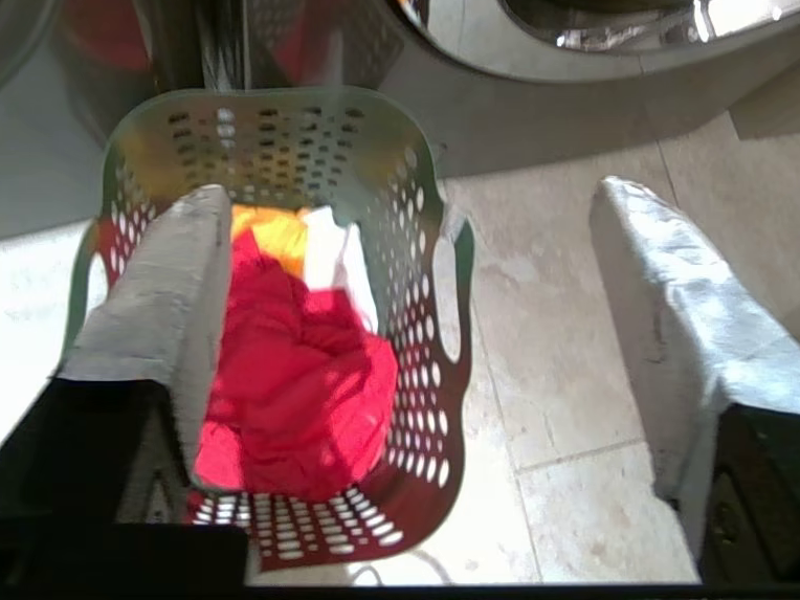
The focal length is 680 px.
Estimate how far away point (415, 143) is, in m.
0.620
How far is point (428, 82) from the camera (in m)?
0.629
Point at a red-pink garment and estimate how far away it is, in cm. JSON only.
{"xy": [305, 376], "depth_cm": 67.1}
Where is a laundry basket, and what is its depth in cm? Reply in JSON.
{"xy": [305, 148], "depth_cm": 69.7}
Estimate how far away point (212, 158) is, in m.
0.699
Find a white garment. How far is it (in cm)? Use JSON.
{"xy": [333, 261], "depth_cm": 81.7}
